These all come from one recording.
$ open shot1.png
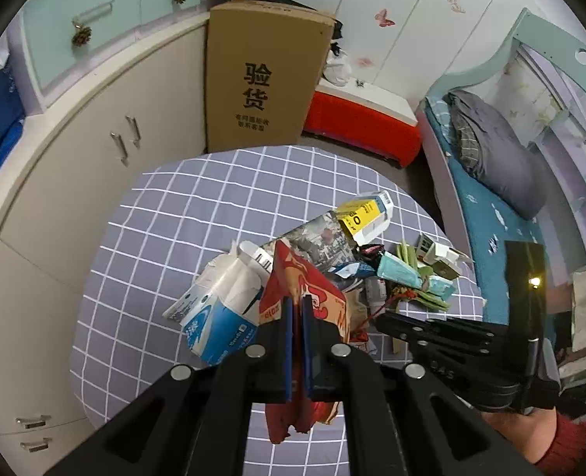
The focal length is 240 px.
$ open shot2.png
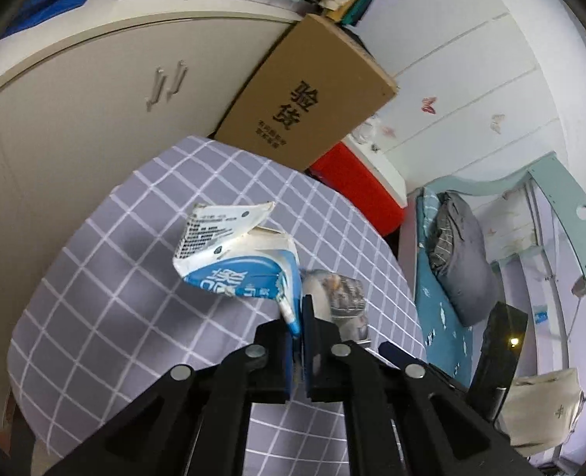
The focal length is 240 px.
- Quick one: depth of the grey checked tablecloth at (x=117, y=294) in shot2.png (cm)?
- 14.8 centimetres
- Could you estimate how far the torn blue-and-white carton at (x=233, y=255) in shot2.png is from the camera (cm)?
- 10.2 centimetres
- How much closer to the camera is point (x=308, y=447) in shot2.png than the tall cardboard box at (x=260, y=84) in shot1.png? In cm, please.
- 61.1 centimetres
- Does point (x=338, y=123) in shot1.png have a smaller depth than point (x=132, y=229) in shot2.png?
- no
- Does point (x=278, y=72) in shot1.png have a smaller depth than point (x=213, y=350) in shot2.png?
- no
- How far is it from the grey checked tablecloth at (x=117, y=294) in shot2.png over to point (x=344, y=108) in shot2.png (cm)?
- 88.9 centimetres
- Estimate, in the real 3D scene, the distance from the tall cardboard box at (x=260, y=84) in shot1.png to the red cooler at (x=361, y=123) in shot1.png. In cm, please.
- 69.5 centimetres
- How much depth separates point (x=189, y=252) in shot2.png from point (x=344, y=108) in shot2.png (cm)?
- 69.8 centimetres
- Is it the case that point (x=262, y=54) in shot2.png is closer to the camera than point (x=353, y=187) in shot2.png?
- yes
